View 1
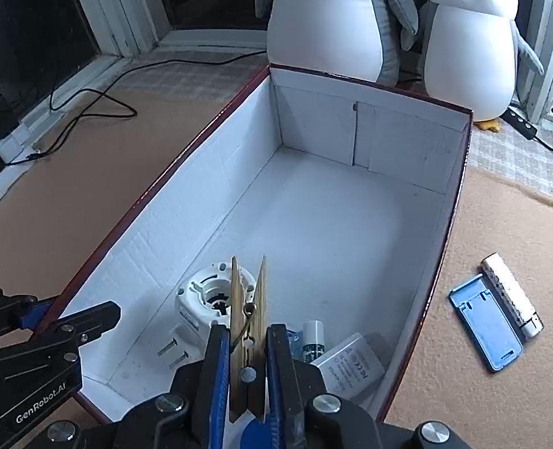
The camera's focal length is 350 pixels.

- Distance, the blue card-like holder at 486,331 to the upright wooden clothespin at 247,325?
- 222mm
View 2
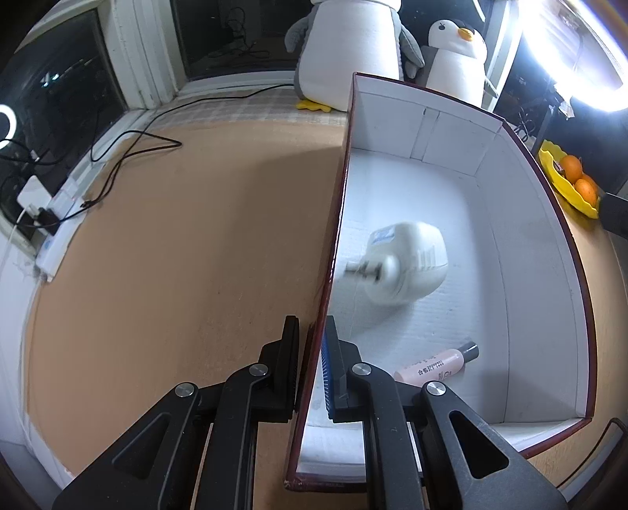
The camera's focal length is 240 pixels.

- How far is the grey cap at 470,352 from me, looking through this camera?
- 150mm
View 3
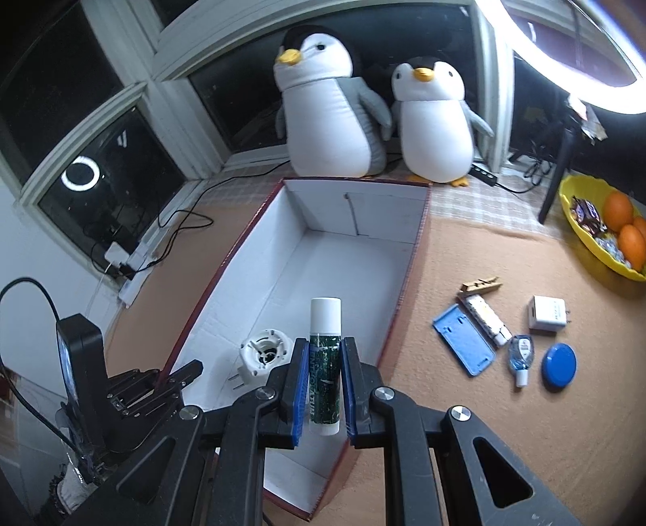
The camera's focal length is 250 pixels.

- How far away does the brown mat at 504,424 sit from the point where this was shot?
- 172mm
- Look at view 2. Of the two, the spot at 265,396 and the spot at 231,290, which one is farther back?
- The spot at 231,290
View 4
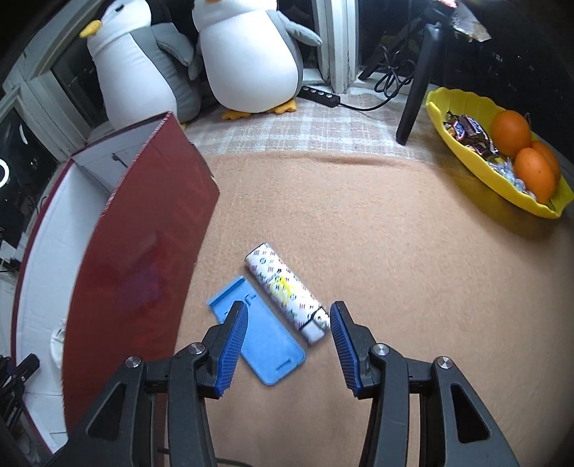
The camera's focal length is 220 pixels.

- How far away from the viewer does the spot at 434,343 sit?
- 131mm
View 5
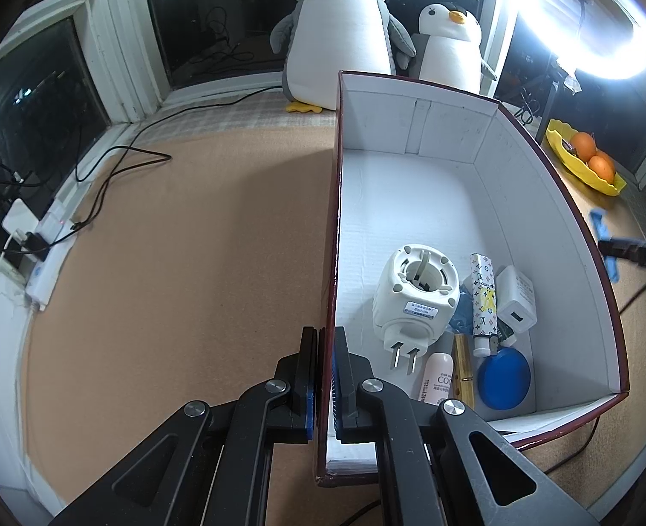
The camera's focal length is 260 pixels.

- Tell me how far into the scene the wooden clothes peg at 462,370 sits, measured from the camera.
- 158mm
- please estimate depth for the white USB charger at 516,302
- 157mm
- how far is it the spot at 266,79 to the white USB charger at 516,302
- 532mm
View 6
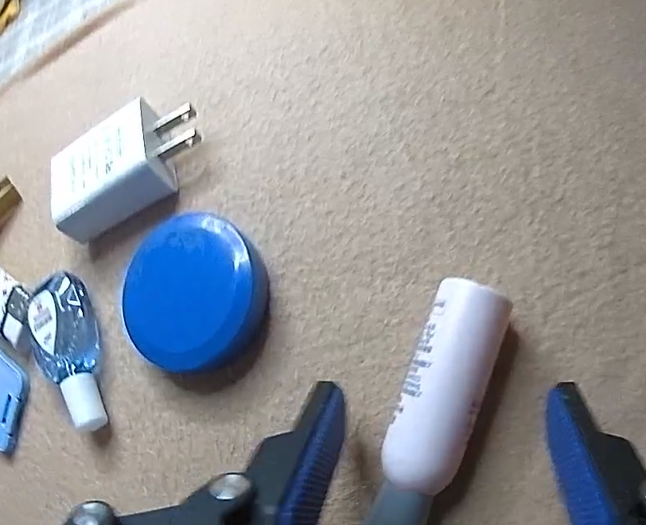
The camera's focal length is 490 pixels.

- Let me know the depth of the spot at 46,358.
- 155mm
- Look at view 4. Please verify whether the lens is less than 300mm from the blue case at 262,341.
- Yes
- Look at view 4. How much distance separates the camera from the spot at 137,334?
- 113mm
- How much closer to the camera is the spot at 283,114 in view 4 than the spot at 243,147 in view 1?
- 61mm
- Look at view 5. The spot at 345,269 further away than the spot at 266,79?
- No
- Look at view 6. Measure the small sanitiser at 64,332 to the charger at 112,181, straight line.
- 54mm
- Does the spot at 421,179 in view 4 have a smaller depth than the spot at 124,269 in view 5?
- Yes
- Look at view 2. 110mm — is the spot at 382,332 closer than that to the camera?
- No
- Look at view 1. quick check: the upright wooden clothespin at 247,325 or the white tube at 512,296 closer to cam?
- The upright wooden clothespin
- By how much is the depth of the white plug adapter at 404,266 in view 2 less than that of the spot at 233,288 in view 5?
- 72mm
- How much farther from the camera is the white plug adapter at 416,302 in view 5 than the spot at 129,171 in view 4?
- 48mm
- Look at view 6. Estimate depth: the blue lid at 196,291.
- 146mm
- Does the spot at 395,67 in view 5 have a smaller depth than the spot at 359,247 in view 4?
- No
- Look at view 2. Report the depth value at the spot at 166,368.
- 157mm
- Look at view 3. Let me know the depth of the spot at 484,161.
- 362mm
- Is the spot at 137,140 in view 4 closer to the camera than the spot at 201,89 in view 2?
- Yes
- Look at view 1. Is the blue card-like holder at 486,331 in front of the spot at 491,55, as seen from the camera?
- Yes
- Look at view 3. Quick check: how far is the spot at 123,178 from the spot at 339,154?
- 551mm
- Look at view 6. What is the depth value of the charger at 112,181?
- 160mm
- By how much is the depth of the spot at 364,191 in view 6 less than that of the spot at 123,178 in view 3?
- 287mm
